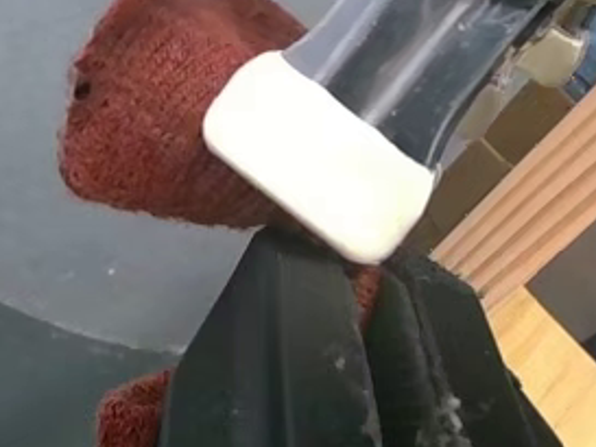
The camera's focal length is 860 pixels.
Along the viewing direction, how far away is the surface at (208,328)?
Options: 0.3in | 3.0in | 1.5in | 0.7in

3.0in

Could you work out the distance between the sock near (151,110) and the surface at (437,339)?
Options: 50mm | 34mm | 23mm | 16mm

34mm

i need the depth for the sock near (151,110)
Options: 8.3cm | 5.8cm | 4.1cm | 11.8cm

8.3cm

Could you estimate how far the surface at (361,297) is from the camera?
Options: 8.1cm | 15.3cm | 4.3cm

8.1cm

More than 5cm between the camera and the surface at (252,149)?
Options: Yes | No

Yes

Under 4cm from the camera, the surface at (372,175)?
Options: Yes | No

No

